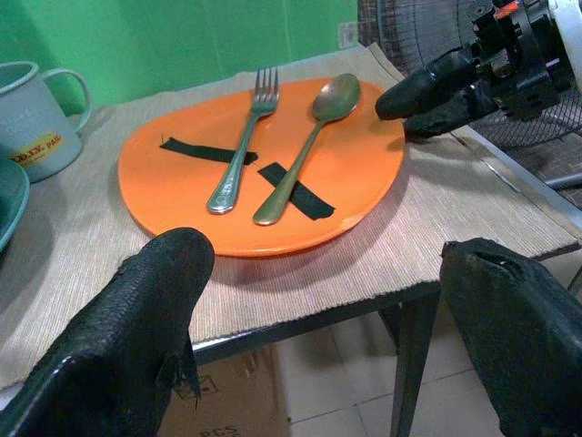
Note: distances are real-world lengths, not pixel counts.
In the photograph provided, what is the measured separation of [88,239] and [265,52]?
0.291m

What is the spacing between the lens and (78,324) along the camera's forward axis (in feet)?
0.197

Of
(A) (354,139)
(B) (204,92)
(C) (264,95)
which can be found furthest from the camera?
(B) (204,92)

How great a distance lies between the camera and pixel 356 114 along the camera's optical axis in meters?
0.302

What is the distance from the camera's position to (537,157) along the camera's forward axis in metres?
0.620

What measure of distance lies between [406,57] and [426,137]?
32.2cm

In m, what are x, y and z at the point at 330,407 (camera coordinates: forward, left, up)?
(0.785, -0.078, -0.399)

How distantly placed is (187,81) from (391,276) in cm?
34.3

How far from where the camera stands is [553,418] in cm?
6.1

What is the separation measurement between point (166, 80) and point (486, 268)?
421mm

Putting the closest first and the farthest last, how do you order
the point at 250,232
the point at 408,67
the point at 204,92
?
the point at 250,232 → the point at 204,92 → the point at 408,67

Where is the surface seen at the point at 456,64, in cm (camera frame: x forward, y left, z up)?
(20.8, -9.2, 8.9)

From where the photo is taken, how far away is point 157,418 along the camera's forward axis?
0.070 m

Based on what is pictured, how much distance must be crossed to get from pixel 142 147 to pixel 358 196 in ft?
0.636

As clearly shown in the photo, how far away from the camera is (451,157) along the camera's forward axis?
0.262 metres

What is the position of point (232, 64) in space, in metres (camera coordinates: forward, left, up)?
(0.423, 0.071, 0.181)

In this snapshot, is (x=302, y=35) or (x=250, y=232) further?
(x=302, y=35)

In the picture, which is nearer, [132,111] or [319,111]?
[319,111]

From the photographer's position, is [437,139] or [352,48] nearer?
[437,139]

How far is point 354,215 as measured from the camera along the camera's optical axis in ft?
0.713

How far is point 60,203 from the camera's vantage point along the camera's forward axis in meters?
0.293

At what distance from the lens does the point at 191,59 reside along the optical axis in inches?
16.12

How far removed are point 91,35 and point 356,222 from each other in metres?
0.347
